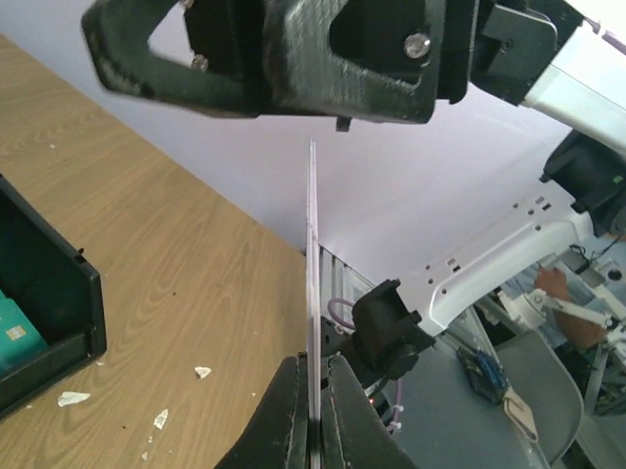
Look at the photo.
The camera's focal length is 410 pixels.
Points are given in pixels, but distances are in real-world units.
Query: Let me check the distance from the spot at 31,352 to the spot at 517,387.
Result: approximately 988 mm
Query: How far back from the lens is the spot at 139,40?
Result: approximately 92 mm
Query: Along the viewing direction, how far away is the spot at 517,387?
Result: approximately 957 mm
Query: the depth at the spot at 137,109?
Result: approximately 657 mm
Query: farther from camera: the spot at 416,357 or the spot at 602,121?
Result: the spot at 416,357
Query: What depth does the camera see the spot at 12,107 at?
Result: approximately 482 mm
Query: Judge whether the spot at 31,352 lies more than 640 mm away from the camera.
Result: no
